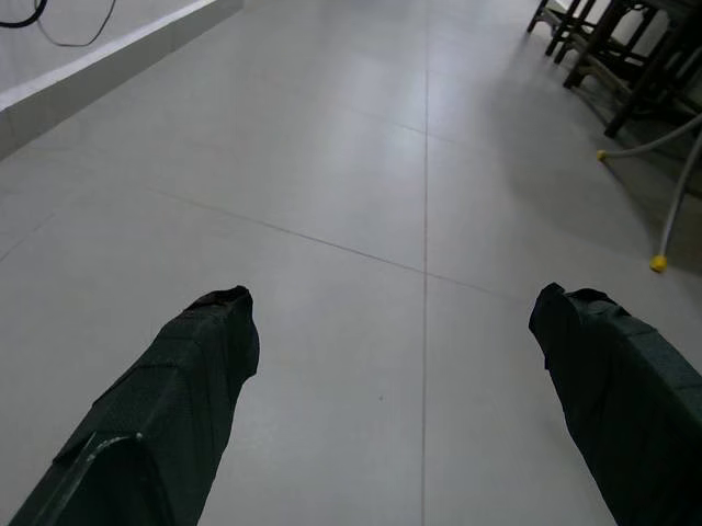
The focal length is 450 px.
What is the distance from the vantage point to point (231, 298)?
9.8 cm

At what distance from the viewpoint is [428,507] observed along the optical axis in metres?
0.586

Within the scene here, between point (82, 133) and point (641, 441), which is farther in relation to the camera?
point (82, 133)

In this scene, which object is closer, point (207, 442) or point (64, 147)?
point (207, 442)

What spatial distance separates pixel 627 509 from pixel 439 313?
808 mm

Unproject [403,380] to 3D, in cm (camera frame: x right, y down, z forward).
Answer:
(8.7, 19.7, 72.6)

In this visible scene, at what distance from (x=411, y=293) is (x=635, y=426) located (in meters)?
0.822

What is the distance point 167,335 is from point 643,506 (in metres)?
0.082

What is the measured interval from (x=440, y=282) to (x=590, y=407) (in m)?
0.862

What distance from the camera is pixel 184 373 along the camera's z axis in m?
0.069

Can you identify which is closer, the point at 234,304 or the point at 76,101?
the point at 234,304

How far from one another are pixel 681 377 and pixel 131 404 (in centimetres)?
7.9

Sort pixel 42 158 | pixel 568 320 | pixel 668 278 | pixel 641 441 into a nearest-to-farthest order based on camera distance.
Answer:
1. pixel 641 441
2. pixel 568 320
3. pixel 42 158
4. pixel 668 278

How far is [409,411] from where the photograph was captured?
68.6 centimetres

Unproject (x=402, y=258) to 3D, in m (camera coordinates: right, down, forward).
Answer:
(0.111, -0.002, 0.953)

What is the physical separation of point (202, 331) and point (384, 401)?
2.123ft

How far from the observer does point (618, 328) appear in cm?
7.8

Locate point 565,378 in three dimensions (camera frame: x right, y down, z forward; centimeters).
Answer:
(4.4, 2.5, 9.2)

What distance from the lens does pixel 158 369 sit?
68mm

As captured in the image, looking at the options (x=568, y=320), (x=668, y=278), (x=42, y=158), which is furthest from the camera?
(x=668, y=278)

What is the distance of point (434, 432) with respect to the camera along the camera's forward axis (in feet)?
2.200

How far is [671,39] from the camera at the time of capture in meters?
1.637

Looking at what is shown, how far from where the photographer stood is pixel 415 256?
38.07 inches
